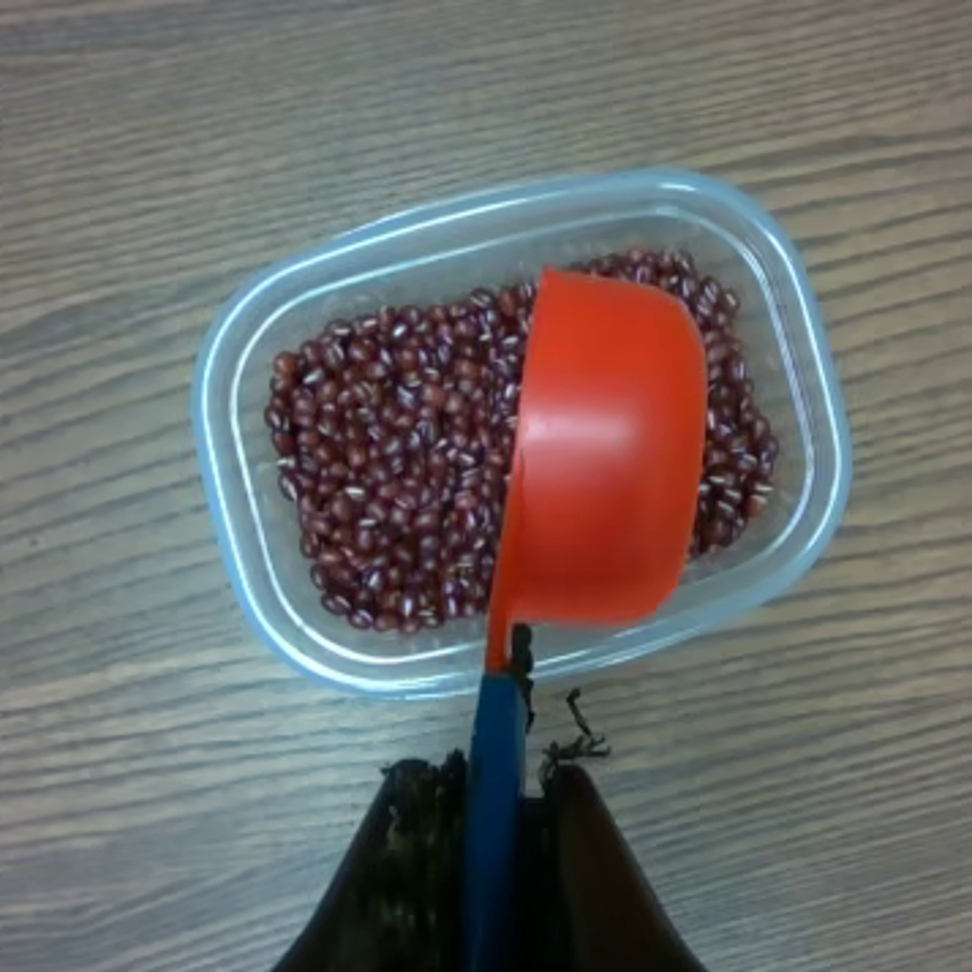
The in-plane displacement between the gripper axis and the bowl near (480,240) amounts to 11 mm left and 34 mm up.
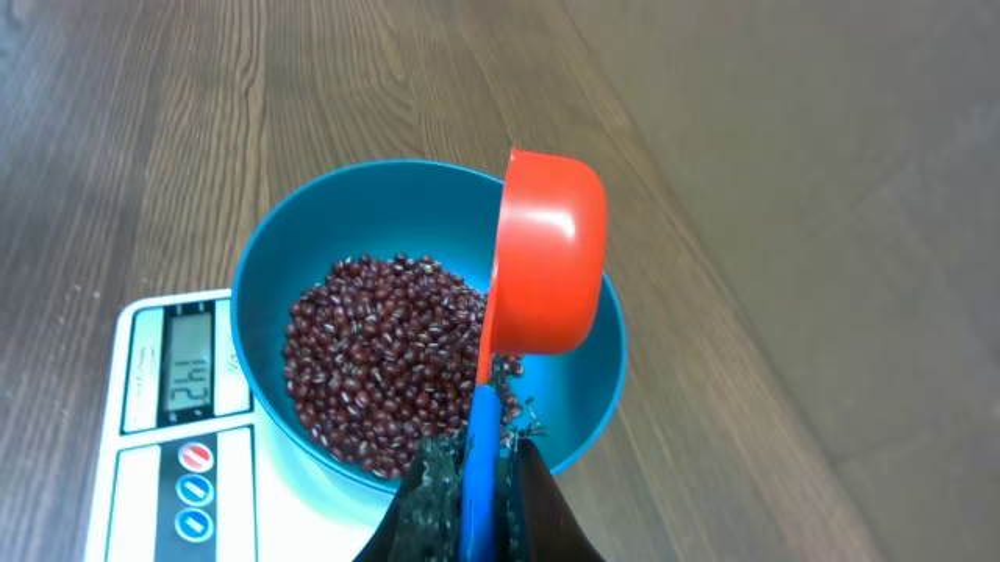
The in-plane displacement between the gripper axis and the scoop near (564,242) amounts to 15 mm right and 31 mm up.
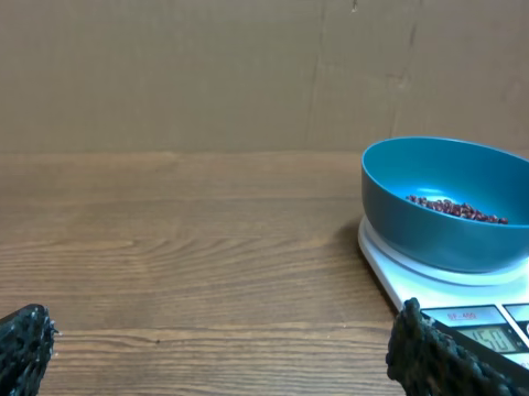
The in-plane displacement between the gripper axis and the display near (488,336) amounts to 196 mm right and 137 mm down.
